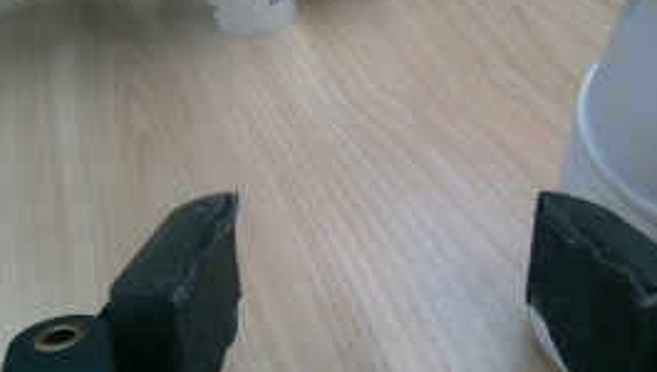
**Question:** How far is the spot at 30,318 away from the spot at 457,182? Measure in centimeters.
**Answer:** 19.5

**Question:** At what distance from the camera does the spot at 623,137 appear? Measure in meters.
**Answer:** 0.109

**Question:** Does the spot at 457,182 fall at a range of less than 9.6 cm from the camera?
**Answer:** No

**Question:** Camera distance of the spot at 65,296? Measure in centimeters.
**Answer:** 23.8

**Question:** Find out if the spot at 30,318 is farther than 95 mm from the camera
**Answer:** Yes

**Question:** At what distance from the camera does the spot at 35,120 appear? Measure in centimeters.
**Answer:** 32.4

